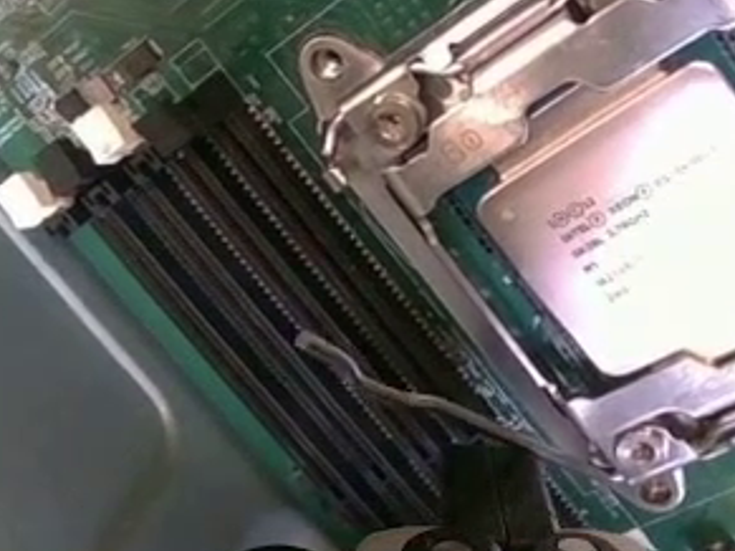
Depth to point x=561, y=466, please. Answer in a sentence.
The estimated depth of point x=561, y=466 from the camera is 179 mm.
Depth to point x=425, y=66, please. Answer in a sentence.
The estimated depth of point x=425, y=66 from the camera is 145 mm.
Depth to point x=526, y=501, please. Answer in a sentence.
The estimated depth of point x=526, y=501 from the camera is 132 mm.
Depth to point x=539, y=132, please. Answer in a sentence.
The estimated depth of point x=539, y=132 from the camera is 143 mm.
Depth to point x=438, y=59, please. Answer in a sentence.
The estimated depth of point x=438, y=59 from the camera is 143 mm.
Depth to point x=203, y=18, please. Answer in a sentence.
The estimated depth of point x=203, y=18 from the camera is 156 mm.
